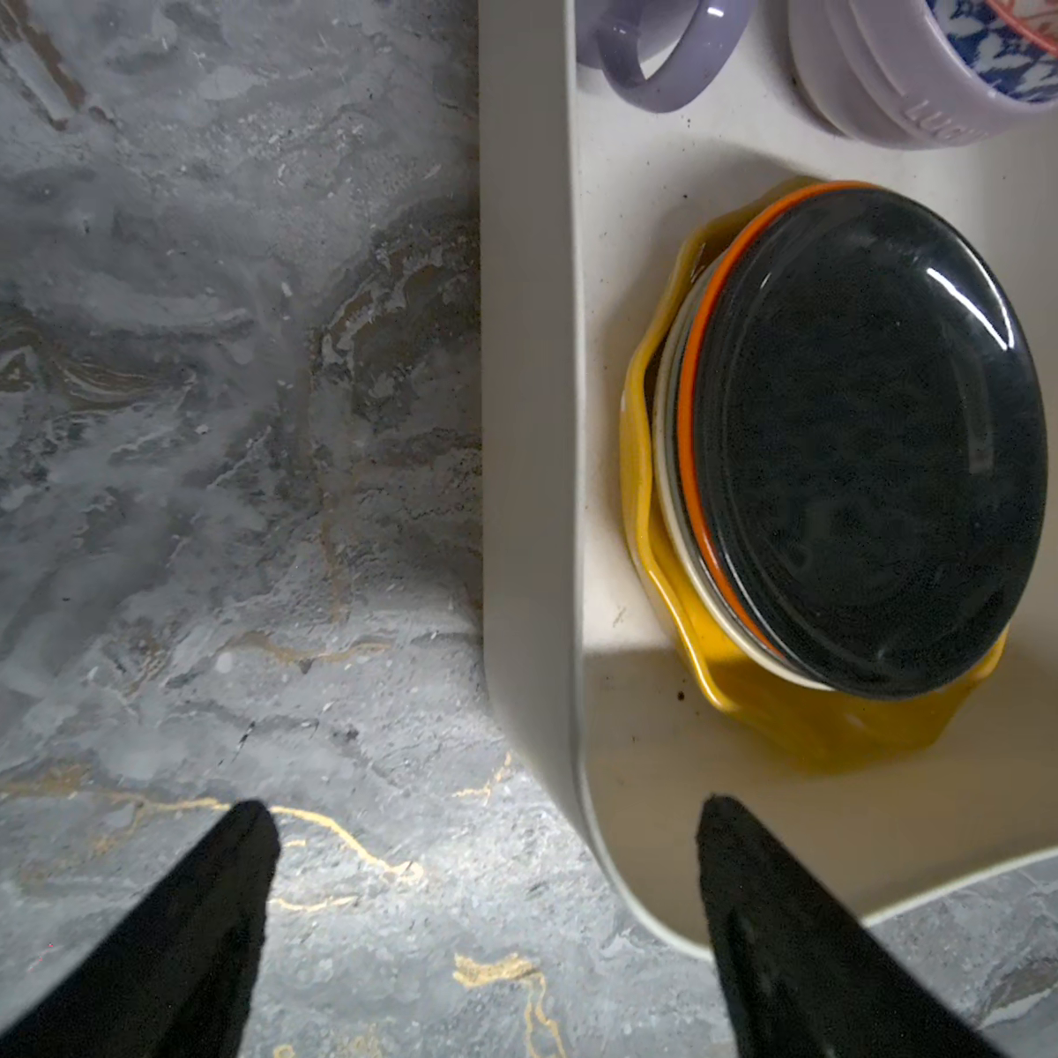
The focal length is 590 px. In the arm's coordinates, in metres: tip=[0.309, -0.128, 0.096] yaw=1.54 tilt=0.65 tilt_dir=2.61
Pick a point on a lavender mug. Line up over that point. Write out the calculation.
Lavender mug: at (683, 78)
Going straight down, the gripper lands at: (382, 711)
Gap right in the picture ≈ 0.066 m
Gap up in the picture ≈ 0.159 m
Picture right, in the arm's axes = (cos(yaw), sin(yaw)) = (cos(1.54), sin(1.54)) = (0.031, 1.000)
Picture up, in the arm's axes = (-sin(yaw), cos(yaw)) = (-1.000, 0.031)
Move = gap right × picture right + gap up × picture up = 0.066 × (0.031, 1.000) + 0.159 × (-1.000, 0.031) = (-0.157, 0.071) m
New position = tip + move = (0.309, -0.128) + (-0.157, 0.071) = (0.152, -0.057) m
Length of the move = √((-0.157)² + 0.071²) = 0.172 m
Lined up already (within 0.02 m)? 0.172 ≥ 0.02, so no
